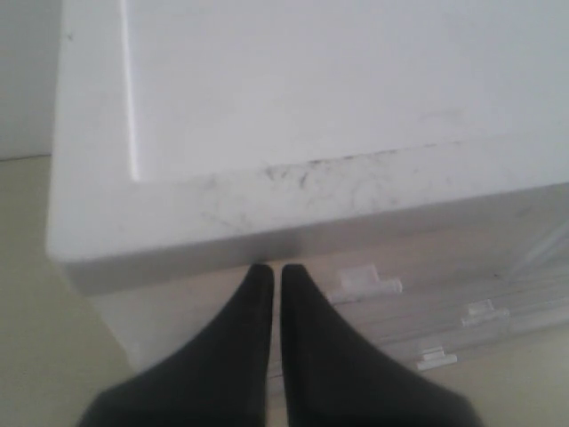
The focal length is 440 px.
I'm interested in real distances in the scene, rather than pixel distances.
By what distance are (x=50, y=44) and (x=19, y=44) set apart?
1.8 cm

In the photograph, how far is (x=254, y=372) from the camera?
0.06 metres

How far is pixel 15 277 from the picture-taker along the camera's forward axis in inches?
13.72

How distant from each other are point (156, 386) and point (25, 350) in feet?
1.05

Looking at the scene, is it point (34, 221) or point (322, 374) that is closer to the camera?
point (322, 374)

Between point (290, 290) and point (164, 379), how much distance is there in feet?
0.14

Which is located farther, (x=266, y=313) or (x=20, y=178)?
(x=20, y=178)

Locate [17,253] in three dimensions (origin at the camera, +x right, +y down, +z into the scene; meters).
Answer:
(-0.216, 0.048, 0.360)

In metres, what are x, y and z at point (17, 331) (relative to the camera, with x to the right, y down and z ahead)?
(-0.195, 0.101, 0.325)

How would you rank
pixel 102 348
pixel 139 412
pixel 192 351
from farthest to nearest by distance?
1. pixel 102 348
2. pixel 192 351
3. pixel 139 412

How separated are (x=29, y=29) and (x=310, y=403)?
301 millimetres

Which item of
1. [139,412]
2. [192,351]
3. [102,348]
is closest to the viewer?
[139,412]

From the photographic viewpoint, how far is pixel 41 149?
0.38 meters

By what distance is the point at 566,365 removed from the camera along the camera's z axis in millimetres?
325

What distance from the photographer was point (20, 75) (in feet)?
1.00

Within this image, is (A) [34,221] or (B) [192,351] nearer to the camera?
(B) [192,351]

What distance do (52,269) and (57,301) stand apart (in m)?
0.03

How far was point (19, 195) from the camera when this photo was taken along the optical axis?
39.0 cm

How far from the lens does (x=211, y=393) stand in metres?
0.06

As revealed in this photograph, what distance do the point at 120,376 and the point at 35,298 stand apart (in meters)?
0.10

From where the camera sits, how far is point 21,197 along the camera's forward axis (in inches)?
15.32

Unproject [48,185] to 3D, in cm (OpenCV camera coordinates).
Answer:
(-21.1, -0.7, 39.7)

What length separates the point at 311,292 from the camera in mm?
95
